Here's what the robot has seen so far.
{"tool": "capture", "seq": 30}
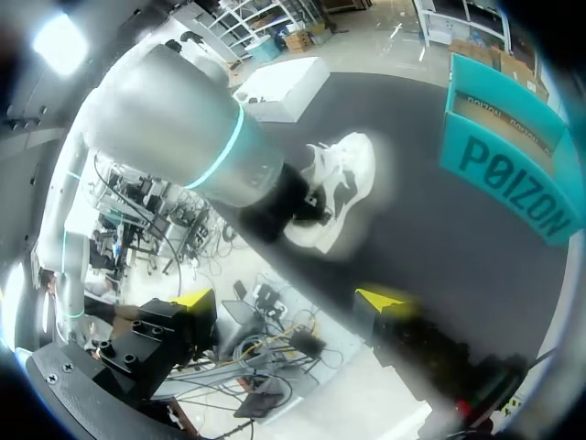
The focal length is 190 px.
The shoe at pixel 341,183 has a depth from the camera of fourteen inches.
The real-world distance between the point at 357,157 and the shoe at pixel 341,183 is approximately three inches.
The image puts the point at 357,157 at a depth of fourteen inches.
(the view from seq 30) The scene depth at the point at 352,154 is fourteen inches.
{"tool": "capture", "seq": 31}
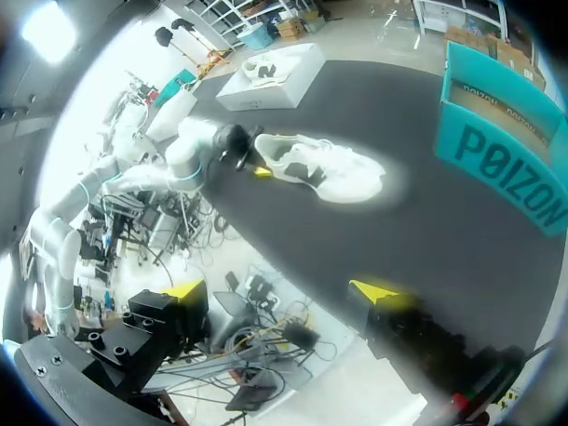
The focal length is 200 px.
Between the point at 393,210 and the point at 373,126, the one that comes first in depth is the point at 393,210.
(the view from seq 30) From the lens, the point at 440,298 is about ten inches away.
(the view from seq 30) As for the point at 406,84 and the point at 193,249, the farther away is the point at 193,249.
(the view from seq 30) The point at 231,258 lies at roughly sixty-three inches from the camera.
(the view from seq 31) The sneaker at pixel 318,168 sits fourteen inches from the camera.
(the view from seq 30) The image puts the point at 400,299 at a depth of eleven inches.
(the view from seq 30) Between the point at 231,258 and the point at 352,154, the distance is fifty-seven inches.
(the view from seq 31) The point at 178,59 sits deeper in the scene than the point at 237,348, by seventy-nine inches.
